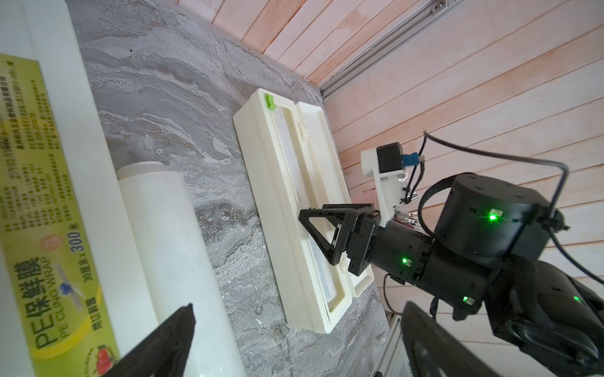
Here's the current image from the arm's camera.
so is the plastic wrap roll located at (177, 264) left of the tool tip or what
True or false?
true
Lateral offset direction of the yellow-green label relative to the TCP: left or right?
left
What's the depth to the plastic wrap roll located at (177, 264)?
0.176m
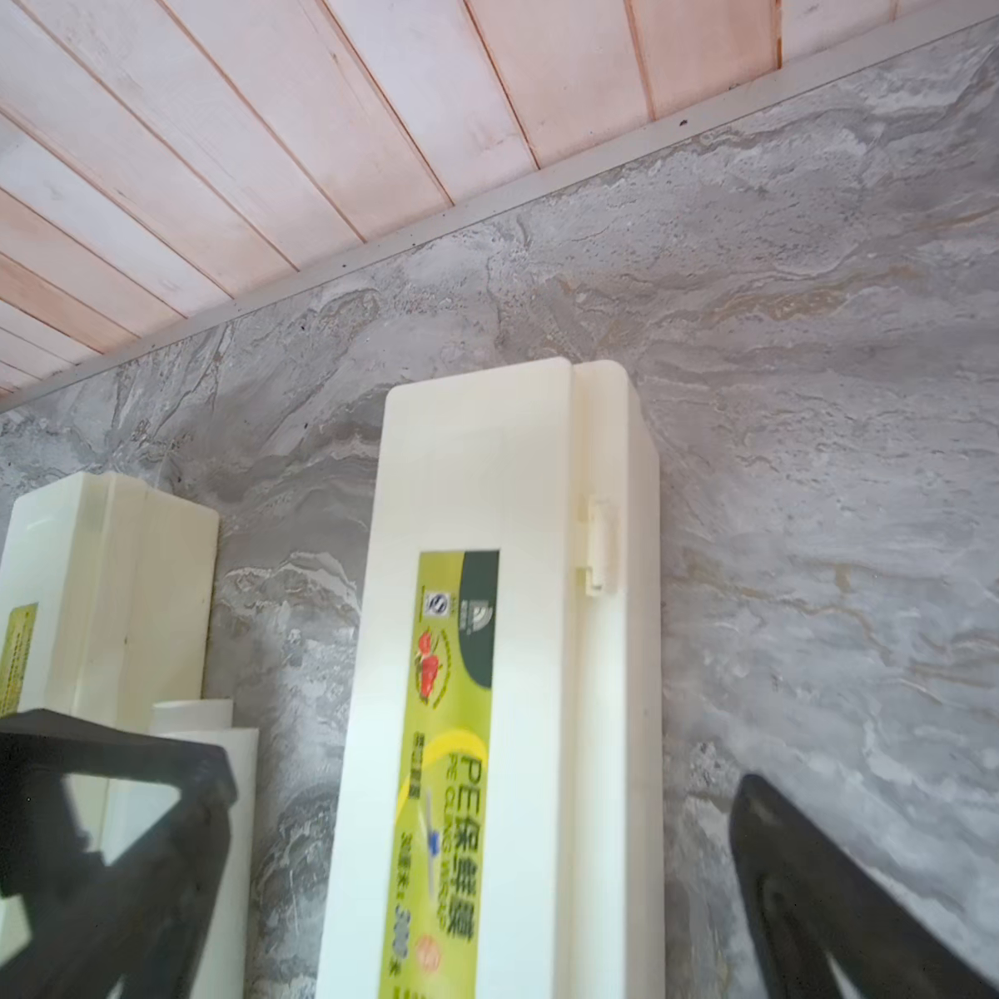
so is the yellow-green label located at (441, 806) left of the tool tip or what
True or false?
true
Lateral offset direction of the plastic wrap roll located at (175, 716) relative to the TCP: left or right?
left
What's the depth to the yellow-green label located at (441, 806)?
0.160m
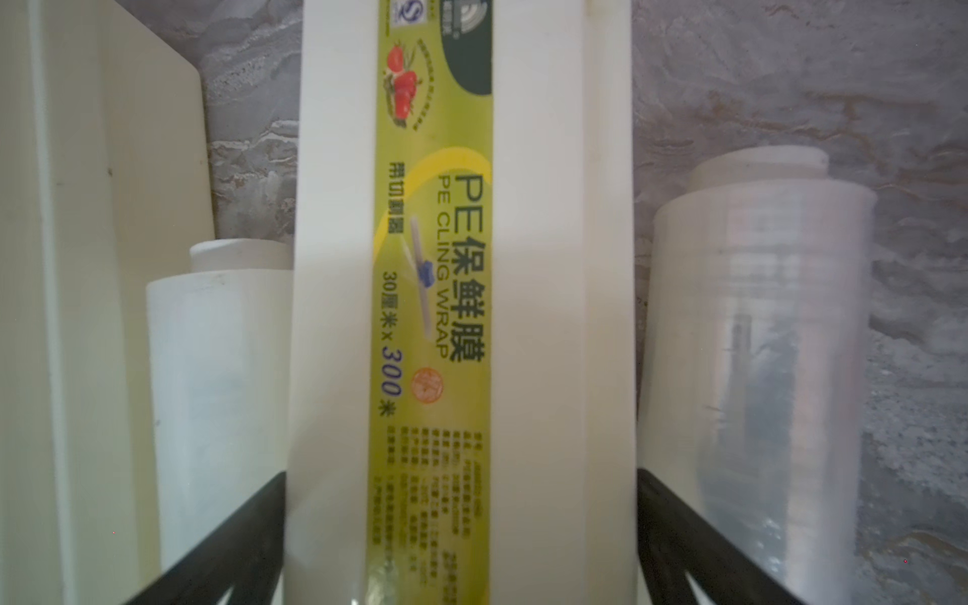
so is the long translucent-white plastic wrap roll located at (761, 265) left of the tool tip or what
True or false?
false
What's the depth to the long translucent-white plastic wrap roll located at (761, 265)?
0.110m
